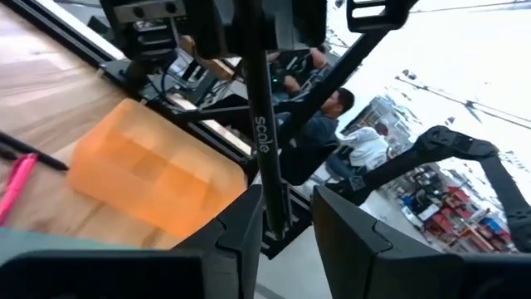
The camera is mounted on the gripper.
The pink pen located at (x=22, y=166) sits 14 inches from the gripper's fingertips.
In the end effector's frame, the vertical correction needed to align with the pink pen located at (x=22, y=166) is 3 inches down.
